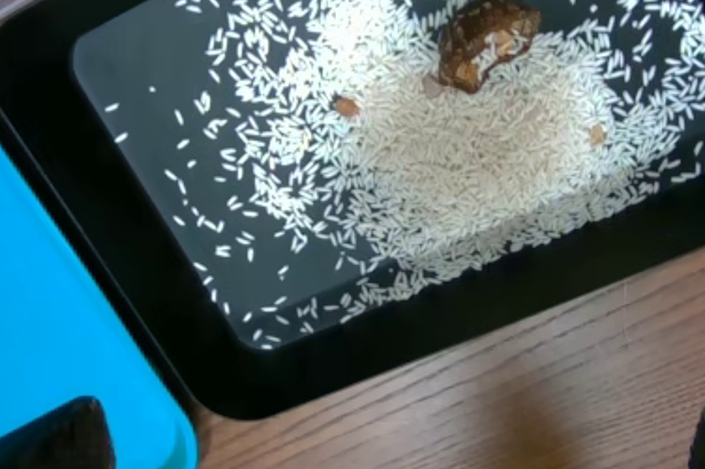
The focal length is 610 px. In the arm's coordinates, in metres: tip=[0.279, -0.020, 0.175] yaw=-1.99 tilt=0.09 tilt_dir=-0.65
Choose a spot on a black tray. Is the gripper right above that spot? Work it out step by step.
Black tray: at (246, 381)
Spot straight below the gripper: (392, 149)
Gap right in the picture ≈ -0.069 m
Gap up in the picture ≈ -0.108 m
Picture right, in the arm's axes = (cos(yaw), sin(yaw)) = (cos(-1.99), sin(-1.99)) = (-0.407, -0.913)
Picture up, in the arm's axes = (-sin(yaw), cos(yaw)) = (0.913, -0.407)
Move = gap right * picture right + gap up * picture up = -0.069 * (-0.407, -0.913) + (-0.108) * (0.913, -0.407) = (-0.071, 0.107) m
New position = tip + move = (0.279, -0.020) + (-0.071, 0.107) = (0.208, 0.087) m
Distance to move = sqrt((-0.071)^2 + 0.107^2) = 0.128 m
Lined up (within 0.02 m)? 0.128 >= 0.02, so no
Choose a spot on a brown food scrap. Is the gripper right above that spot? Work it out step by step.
Brown food scrap: at (497, 21)
Spot straight below the gripper: (392, 149)
Gap right in the picture ≈ 0.039 m
Gap up in the picture ≈ 0.055 m
Picture right, in the arm's axes = (cos(yaw), sin(yaw)) = (cos(-1.99), sin(-1.99)) = (-0.407, -0.913)
Picture up, in the arm's axes = (-sin(yaw), cos(yaw)) = (0.913, -0.407)
Move = gap right * picture right + gap up * picture up = 0.039 * (-0.407, -0.913) + 0.055 * (0.913, -0.407) = (0.034, -0.058) m
New position = tip + move = (0.279, -0.020) + (0.034, -0.058) = (0.313, -0.078) m
Distance to move = sqrt(0.034^2 + (-0.058)^2) = 0.067 m
Lined up (within 0.02 m)? 0.067 >= 0.02, so no
